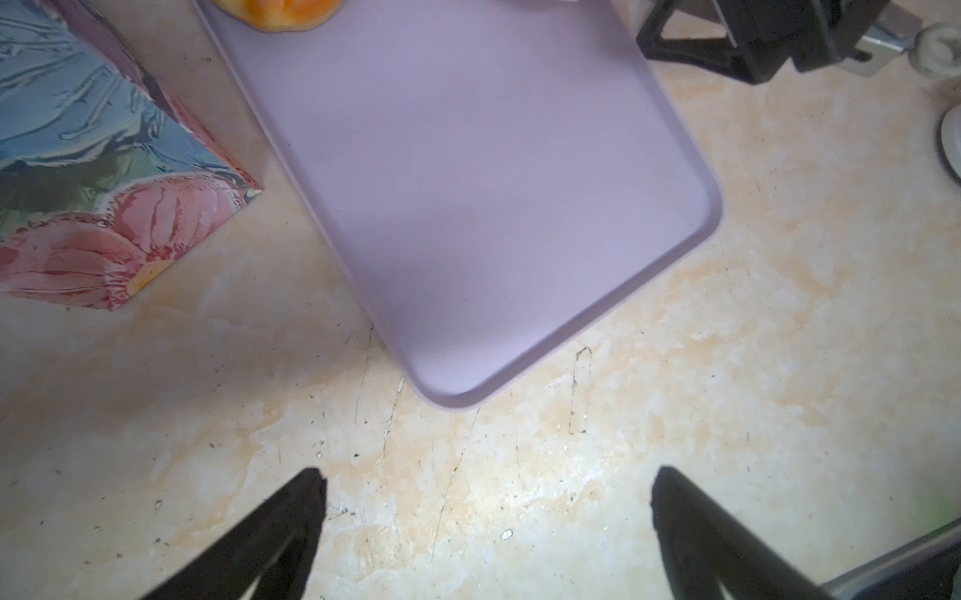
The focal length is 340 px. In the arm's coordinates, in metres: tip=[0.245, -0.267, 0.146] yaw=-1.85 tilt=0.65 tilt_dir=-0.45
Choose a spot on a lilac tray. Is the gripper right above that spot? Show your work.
Lilac tray: pixel (494, 181)
Spot straight below the gripper: (457, 414)
Error right in the picture ≈ 0.024 m
Error up in the picture ≈ 0.152 m
Picture right, in the arm's axes = (cos(yaw), sin(yaw)) = (cos(-1.85), sin(-1.85)) = (-0.276, -0.961)
Picture up, in the arm's axes = (-sin(yaw), cos(yaw)) = (0.961, -0.276)
Move = error right × picture right + error up × picture up = 0.024 × (-0.276, -0.961) + 0.152 × (0.961, -0.276) = (0.139, -0.065) m
Target = tip + move = (0.245, -0.267) + (0.139, -0.065) = (0.384, -0.332) m
Distance to move = √(0.139² + (-0.065)²) = 0.153 m
Lined up (within 0.02 m)? 0.153 ≥ 0.02, so no
